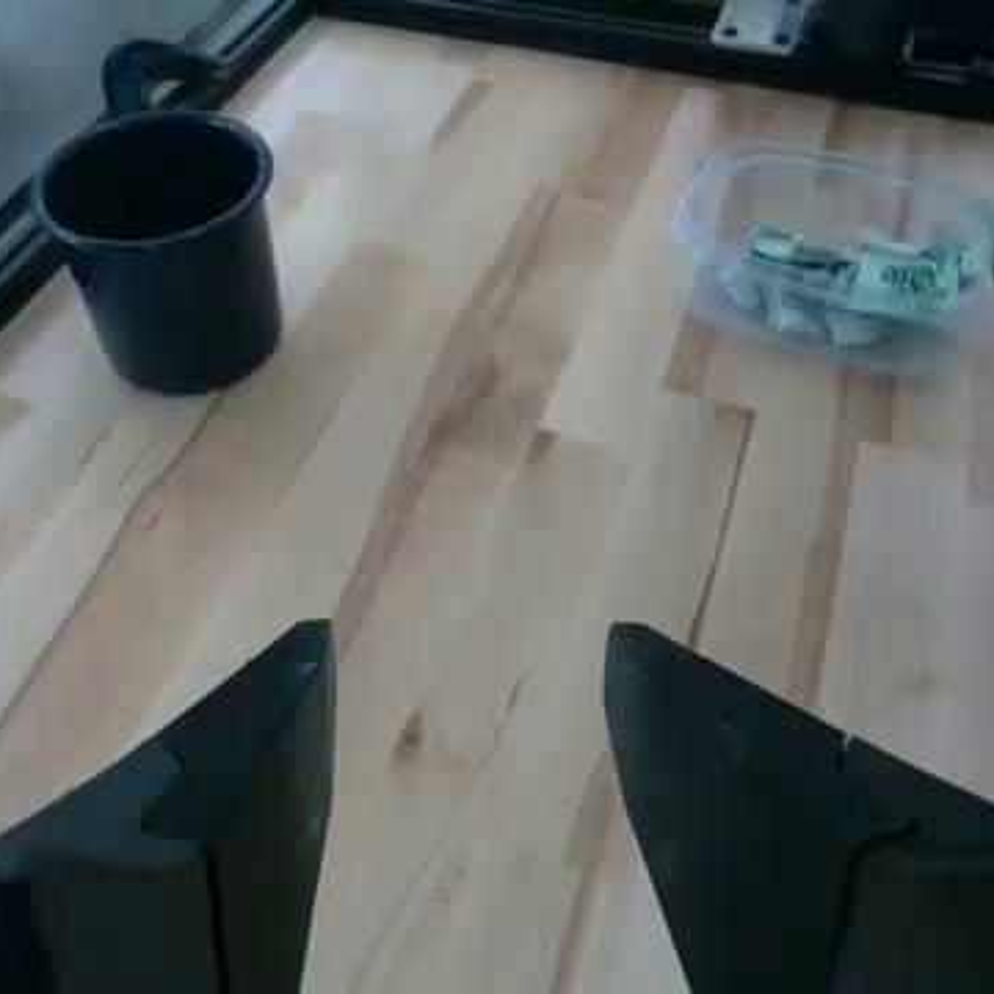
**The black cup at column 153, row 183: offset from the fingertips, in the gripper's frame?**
left: 12.4 cm, up: 5.5 cm and forward: 35.2 cm

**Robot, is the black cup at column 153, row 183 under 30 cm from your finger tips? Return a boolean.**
false

